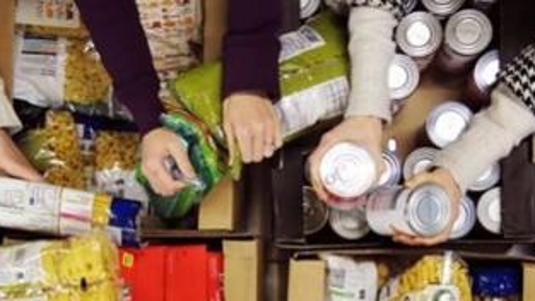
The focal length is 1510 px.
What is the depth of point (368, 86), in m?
2.029
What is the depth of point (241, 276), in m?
2.198
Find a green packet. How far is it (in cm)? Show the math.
Location: (296, 74)
Opposite edges: (185, 106), (347, 62)
Size in pixels = sqrt((347 - 185)**2 + (106 - 62)**2) = 168 px
Actual size ~ 23.4 cm
Distance = focal length * actual size / size in pixels = 1510 * 23.4 / 168 = 210.3 cm
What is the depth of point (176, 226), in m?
2.279
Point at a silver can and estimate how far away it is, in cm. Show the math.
Location: (464, 40)
Opposite edges: (445, 70), (481, 12)
Size in pixels = sqrt((481 - 445)**2 + (70 - 12)**2) = 68 px
Actual size ~ 9.8 cm
Distance = focal length * actual size / size in pixels = 1510 * 9.8 / 68 = 217.6 cm
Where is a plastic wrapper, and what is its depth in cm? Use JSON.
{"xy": [50, 209], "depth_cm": 212.8}
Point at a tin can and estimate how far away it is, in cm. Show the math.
Location: (347, 175)
Opposite edges: (346, 207), (349, 142)
Size in pixels = sqrt((349 - 346)**2 + (207 - 142)**2) = 65 px
Actual size ~ 8.6 cm
Distance = focal length * actual size / size in pixels = 1510 * 8.6 / 65 = 199.8 cm
